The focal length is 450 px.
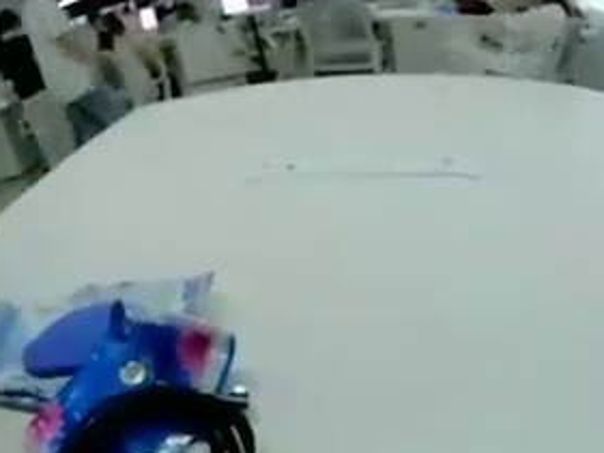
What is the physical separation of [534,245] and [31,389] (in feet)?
1.47

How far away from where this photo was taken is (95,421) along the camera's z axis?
221mm

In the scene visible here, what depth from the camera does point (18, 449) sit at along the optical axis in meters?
0.24

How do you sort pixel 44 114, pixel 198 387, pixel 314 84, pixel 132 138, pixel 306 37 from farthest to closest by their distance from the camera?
pixel 306 37 > pixel 44 114 > pixel 314 84 > pixel 132 138 > pixel 198 387

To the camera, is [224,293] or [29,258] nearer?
[224,293]

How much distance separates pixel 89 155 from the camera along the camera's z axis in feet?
2.79

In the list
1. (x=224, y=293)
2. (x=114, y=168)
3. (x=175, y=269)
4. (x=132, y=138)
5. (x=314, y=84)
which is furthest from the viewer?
(x=314, y=84)

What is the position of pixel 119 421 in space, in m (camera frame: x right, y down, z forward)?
(-0.105, 0.113, 0.230)

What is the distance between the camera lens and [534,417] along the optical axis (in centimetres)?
23.3

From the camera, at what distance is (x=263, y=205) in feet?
1.66

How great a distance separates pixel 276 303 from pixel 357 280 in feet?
0.23

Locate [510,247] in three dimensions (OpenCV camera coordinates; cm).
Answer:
(19.1, 0.8, 38.6)

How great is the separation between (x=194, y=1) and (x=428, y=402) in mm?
4015

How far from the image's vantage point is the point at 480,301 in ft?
1.08

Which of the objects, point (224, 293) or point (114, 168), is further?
point (114, 168)

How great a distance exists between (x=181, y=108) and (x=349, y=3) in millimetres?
2431

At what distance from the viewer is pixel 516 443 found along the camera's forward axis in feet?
0.72

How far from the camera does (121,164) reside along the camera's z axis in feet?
2.44

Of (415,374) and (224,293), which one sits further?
(224,293)

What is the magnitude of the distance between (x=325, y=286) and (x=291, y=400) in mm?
116

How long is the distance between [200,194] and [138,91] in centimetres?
271.5

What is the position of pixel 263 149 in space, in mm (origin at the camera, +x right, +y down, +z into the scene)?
(-53, -115, 670)

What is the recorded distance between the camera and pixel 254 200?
0.52 metres
